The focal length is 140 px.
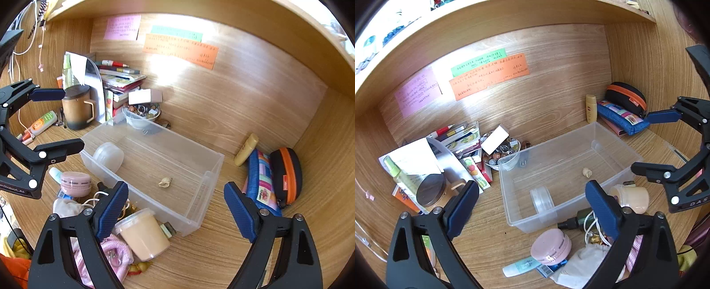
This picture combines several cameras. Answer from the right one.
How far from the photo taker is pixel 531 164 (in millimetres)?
336

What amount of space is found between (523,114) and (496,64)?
0.162m

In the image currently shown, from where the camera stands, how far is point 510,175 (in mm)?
337

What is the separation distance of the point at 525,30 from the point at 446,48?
0.661 ft

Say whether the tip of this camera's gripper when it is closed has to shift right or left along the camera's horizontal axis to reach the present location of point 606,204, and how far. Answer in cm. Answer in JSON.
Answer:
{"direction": "right", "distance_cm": 4.8}

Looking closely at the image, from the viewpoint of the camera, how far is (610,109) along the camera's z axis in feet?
1.209

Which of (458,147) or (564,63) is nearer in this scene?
(458,147)

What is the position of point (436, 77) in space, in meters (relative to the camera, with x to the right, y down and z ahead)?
(-0.243, -0.168, 0.250)

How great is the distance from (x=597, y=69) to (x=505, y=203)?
0.480 m

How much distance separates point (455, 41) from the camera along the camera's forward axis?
204 millimetres

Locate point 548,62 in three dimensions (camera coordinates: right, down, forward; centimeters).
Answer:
(4.6, -22.8, 33.5)

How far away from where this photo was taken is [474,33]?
8.14 inches

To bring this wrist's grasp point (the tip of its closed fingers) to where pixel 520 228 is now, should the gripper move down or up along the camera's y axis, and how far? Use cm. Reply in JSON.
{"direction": "down", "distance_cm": 11.0}

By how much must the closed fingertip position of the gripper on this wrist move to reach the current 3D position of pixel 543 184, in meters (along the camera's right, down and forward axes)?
(0.026, 0.059, 0.176)

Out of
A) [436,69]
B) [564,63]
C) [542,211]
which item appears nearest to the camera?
[542,211]

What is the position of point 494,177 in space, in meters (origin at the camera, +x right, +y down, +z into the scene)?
(-0.105, 0.092, 0.362)

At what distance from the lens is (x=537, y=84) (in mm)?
360

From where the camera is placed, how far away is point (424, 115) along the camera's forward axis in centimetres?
28.3

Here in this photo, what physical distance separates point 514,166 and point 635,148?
33.7 centimetres

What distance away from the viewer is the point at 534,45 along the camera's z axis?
296 millimetres

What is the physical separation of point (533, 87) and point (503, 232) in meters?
0.366

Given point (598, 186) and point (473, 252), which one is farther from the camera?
point (473, 252)

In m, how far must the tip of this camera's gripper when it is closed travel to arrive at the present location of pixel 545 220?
0.117

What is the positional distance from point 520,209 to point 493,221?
6.8 centimetres

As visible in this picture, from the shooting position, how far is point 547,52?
0.316 metres

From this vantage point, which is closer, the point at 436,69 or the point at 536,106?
the point at 436,69

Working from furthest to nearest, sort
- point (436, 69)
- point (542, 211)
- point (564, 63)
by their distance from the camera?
1. point (564, 63)
2. point (436, 69)
3. point (542, 211)
